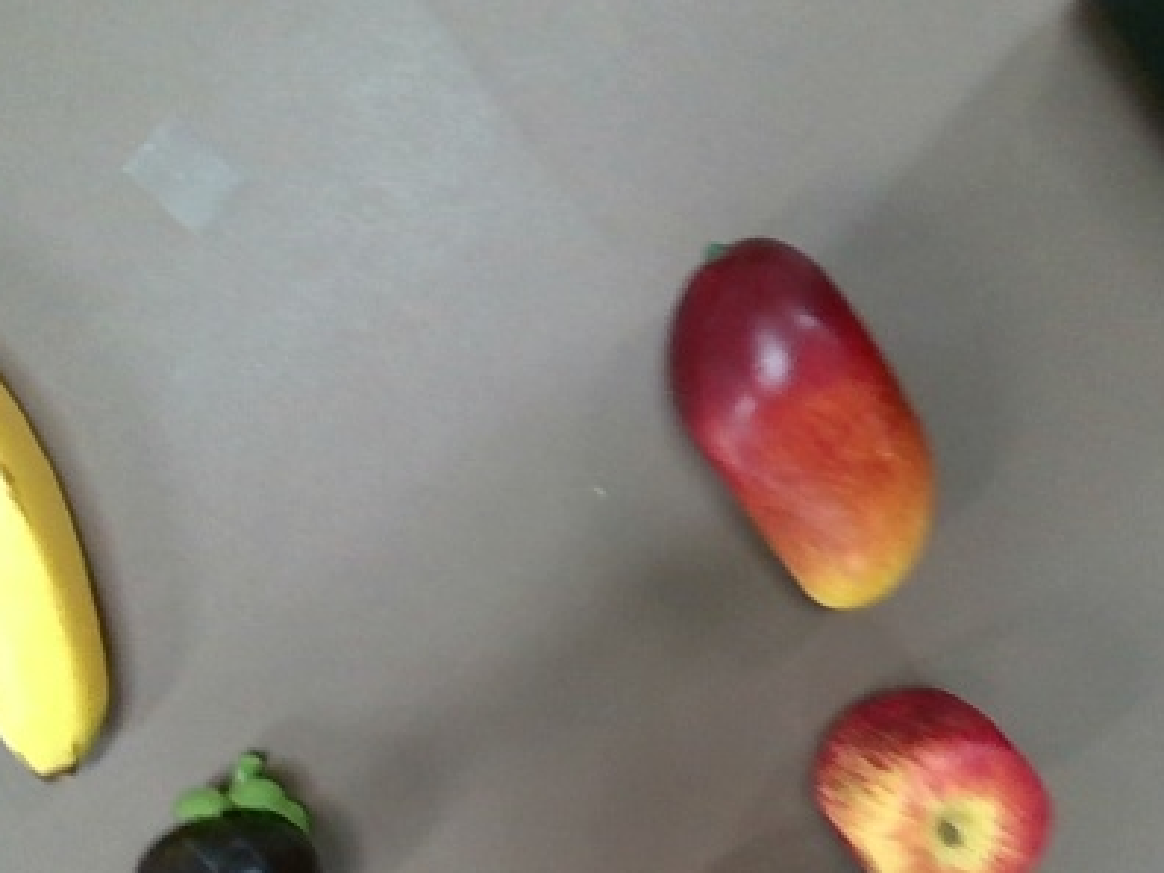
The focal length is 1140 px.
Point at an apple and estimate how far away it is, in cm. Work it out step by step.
Location: (933, 798)
Endpoints: (864, 863), (997, 730)
Apparent size = sqrt((997 - 864)**2 + (863 - 730)**2) = 188 px
Actual size ~ 6.0 cm
Distance from the camera = focal length * actual size / apparent size = 1140 * 6.0 / 188 = 36.4 cm
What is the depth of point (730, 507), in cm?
39.4
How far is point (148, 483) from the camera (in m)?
0.377
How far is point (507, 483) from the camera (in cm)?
38.6
